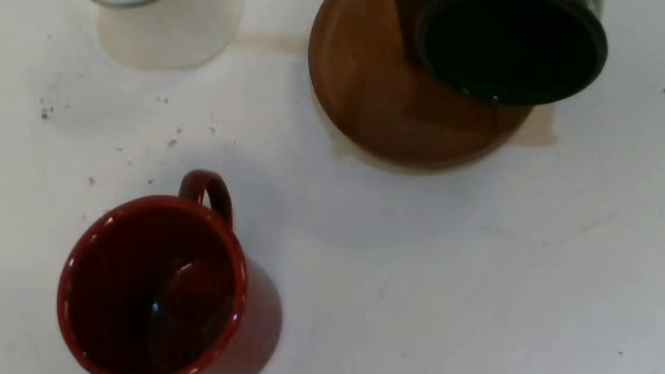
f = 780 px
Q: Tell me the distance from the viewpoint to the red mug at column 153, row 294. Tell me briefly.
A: Depth: 48.0 centimeters.
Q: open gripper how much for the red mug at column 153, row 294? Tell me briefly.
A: Approximately 10.4 centimeters.
